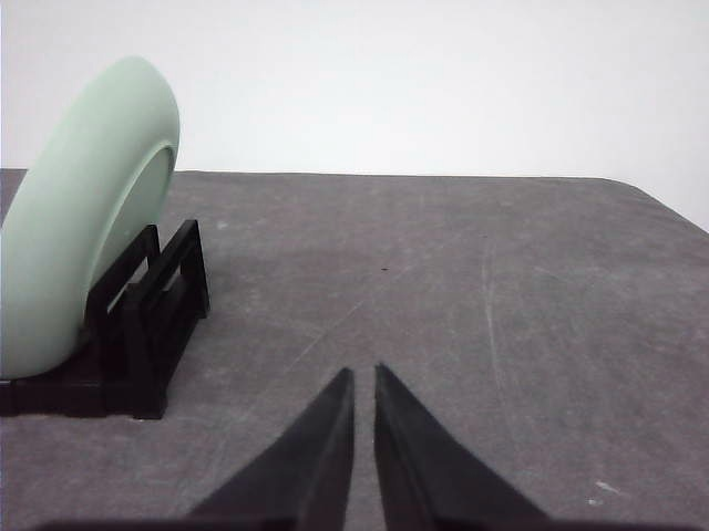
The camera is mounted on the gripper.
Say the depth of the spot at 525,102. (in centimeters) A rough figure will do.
69
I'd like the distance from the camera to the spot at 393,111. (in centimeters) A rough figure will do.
69
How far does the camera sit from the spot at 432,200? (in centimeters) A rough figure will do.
64
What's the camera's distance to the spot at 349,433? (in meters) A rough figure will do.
0.10
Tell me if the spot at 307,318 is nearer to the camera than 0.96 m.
Yep
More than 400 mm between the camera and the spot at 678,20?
Yep
